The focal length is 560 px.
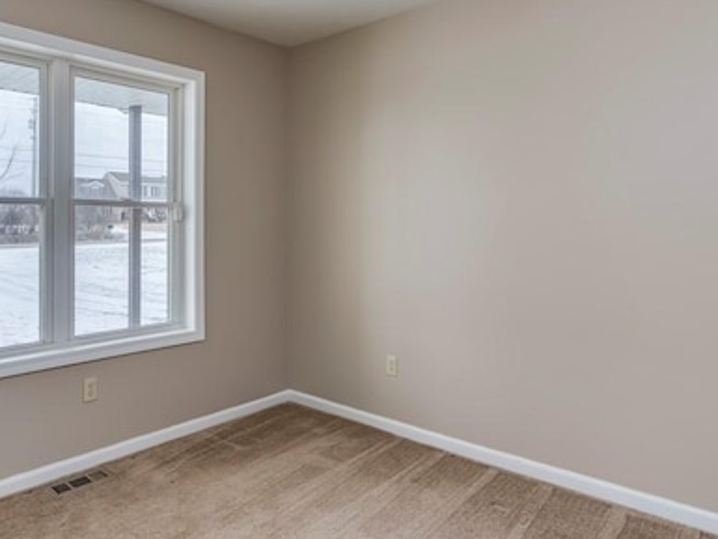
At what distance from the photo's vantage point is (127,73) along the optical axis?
2.91m

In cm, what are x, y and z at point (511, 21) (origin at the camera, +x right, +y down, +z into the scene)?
(75, -124, 280)

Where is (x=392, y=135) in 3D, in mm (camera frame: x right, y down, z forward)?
(187, -794, 3286)

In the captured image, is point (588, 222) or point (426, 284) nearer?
point (588, 222)

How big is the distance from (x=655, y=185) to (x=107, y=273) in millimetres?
2677

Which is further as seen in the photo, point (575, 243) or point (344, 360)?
point (344, 360)

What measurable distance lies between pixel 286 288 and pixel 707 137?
99.3 inches

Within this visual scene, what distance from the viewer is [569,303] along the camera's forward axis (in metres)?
2.76

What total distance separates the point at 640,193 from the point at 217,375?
2475 mm

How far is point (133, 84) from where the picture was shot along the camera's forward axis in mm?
2974

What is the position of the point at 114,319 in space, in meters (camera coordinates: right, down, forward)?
(-1.36, 0.28, 3.01)

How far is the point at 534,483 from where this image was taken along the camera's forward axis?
112 inches

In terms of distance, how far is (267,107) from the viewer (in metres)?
3.65

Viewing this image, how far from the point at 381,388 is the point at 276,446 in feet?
2.36

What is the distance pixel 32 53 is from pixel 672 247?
9.89 ft

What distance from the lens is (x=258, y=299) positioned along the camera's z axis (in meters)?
3.71

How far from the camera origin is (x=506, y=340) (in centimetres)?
296

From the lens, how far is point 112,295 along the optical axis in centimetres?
298

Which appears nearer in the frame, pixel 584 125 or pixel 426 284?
pixel 584 125

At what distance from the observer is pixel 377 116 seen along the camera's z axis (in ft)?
11.0

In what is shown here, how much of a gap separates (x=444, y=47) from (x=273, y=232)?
160cm
